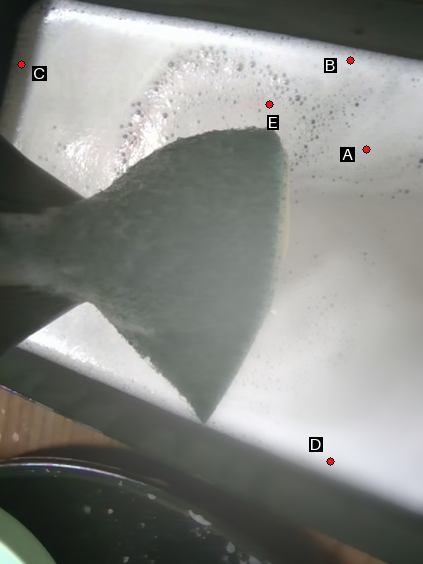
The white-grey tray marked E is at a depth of 162 mm.
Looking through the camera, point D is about 174 mm away.
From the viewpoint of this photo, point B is 152 mm away.
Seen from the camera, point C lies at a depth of 183 mm.
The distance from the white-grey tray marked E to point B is 37 mm.
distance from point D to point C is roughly 240 mm
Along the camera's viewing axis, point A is 156 mm out.
